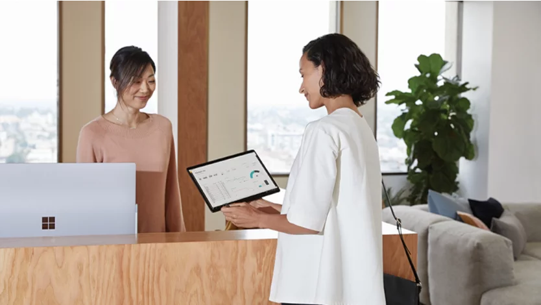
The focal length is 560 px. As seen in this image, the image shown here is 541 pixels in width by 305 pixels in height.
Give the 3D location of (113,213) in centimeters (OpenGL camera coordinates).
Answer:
(-56, -22, -198)

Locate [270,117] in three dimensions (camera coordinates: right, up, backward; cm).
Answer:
(0, 40, -634)

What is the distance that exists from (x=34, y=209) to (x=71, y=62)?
12.7ft

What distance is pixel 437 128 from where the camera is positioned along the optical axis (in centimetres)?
618

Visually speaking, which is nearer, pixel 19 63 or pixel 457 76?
pixel 19 63

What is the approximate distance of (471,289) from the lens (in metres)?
3.61

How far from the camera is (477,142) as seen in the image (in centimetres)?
679

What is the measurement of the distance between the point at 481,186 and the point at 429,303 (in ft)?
9.88

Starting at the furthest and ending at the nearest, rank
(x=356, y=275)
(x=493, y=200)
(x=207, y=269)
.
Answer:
(x=493, y=200) > (x=207, y=269) > (x=356, y=275)

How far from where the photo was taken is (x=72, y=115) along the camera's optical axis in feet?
18.0

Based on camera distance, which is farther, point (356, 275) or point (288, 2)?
point (288, 2)

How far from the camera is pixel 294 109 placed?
6430mm

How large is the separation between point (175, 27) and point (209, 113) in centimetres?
216

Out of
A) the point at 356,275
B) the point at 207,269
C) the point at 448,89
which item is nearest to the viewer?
the point at 356,275

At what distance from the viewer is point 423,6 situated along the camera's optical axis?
6840 millimetres

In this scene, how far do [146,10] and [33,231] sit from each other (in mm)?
4212

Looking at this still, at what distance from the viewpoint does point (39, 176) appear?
191 cm

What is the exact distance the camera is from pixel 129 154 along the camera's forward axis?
2.43 m

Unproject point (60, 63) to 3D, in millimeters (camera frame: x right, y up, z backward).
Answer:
(-2044, 862, -5469)

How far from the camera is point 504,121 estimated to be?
6629 mm

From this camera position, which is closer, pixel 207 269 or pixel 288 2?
pixel 207 269

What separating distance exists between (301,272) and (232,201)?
36 centimetres

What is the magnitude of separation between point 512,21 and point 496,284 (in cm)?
410
